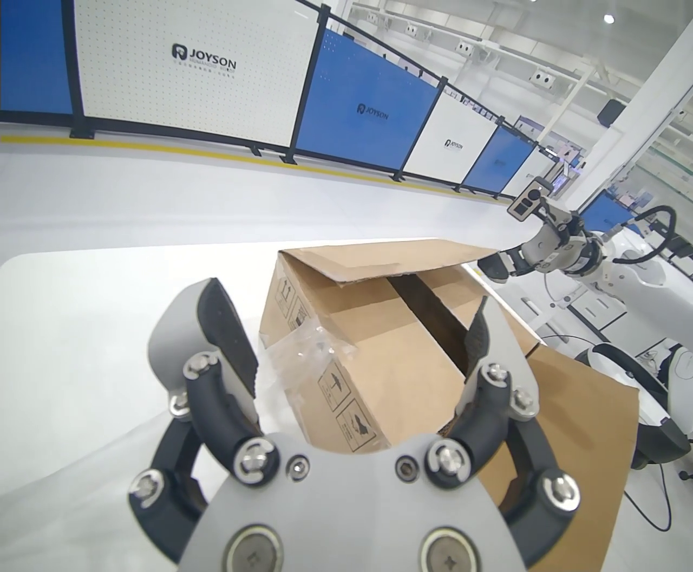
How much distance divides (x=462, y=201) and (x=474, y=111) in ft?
3.813

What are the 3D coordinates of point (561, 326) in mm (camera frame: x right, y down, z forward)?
(1903, 365, 2282)

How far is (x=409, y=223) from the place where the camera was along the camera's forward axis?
2.498 meters

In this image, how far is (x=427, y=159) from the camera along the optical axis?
330.2 centimetres

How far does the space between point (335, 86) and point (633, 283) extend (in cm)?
255.4

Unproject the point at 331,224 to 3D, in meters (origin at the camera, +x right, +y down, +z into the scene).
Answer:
(-0.159, -0.463, 1.929)

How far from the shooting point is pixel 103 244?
1.062 metres

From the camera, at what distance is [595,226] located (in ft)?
19.499

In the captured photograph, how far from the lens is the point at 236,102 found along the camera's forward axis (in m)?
1.896

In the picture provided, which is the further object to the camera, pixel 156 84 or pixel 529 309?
pixel 529 309

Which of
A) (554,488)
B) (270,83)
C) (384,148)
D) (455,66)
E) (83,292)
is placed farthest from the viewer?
(455,66)

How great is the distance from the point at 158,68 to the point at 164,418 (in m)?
2.260

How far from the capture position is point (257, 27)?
1.632 meters

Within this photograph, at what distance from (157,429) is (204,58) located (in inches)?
90.39

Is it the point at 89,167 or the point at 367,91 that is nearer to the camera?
the point at 89,167

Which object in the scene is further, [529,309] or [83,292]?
[529,309]

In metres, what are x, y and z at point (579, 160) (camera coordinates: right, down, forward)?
(5.260, -2.939, 5.631)

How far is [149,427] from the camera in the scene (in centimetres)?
26.1

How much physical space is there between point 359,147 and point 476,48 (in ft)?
20.825

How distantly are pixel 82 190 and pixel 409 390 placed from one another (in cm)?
183.5

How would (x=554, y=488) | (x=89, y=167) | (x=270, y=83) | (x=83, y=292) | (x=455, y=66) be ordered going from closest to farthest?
(x=554, y=488) < (x=83, y=292) < (x=89, y=167) < (x=270, y=83) < (x=455, y=66)

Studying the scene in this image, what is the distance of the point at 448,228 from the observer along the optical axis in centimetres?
285.0

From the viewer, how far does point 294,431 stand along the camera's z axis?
0.310m
